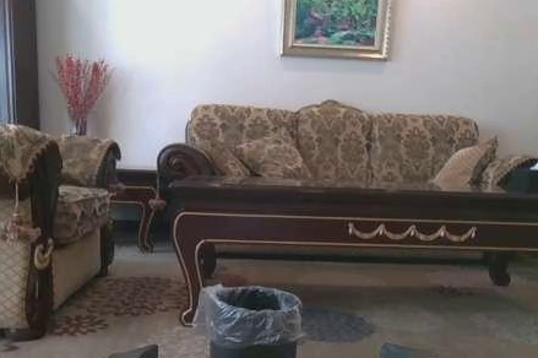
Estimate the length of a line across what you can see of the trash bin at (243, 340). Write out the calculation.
Real span: about 20.9 cm
Edges: (210, 340), (297, 340)
Span in the image = 297 - 210 = 87 px
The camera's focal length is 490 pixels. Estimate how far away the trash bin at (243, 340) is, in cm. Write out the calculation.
Depth = focal length * real span / span in the image = 490 * 20.9 / 87 = 117.7 cm
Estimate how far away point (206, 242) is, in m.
1.681
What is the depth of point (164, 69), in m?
3.580
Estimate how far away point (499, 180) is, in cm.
284.2
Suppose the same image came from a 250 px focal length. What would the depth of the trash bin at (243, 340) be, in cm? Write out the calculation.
Depth = focal length * real span / span in the image = 250 * 20.9 / 87 = 60.1 cm
